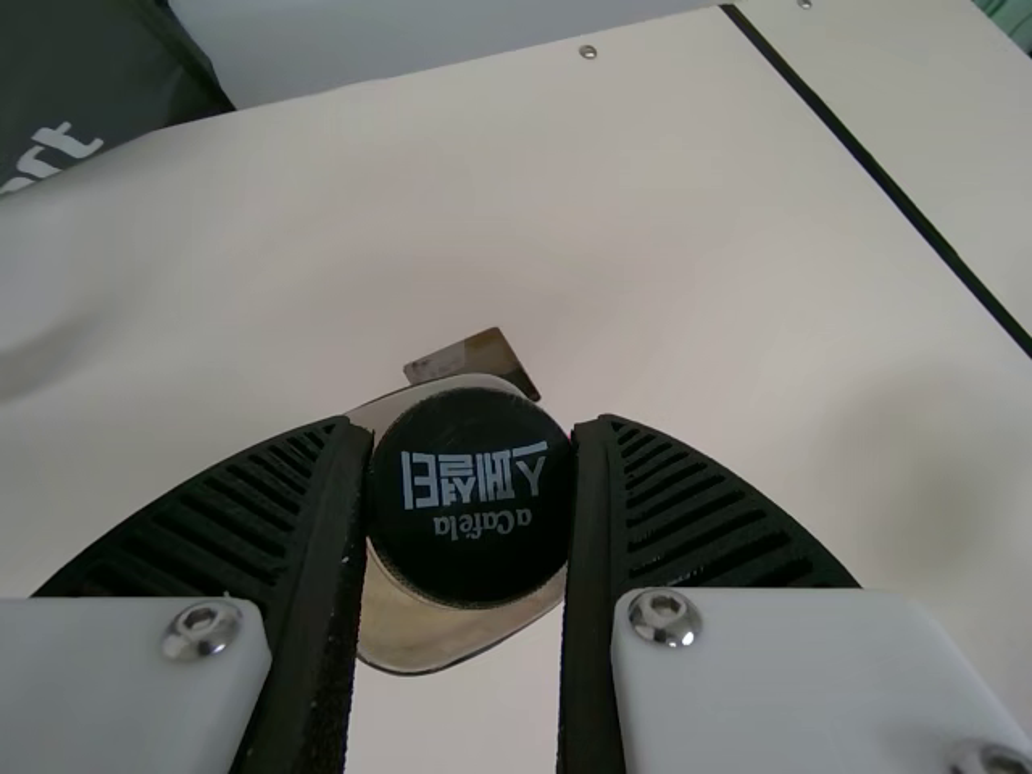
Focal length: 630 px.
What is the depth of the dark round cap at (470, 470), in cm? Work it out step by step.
Actual size ≈ 3.8 cm
Opposite edges: (462, 604), (476, 389)
Apparent size = √((476 - 462)² + (604 - 389)²) = 215 px
Depth = focal length · actual size / apparent size = 630 · 3.8 / 215 = 11.1 cm
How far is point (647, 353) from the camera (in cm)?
38.4
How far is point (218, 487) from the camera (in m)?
0.098
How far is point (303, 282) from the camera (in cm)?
35.2
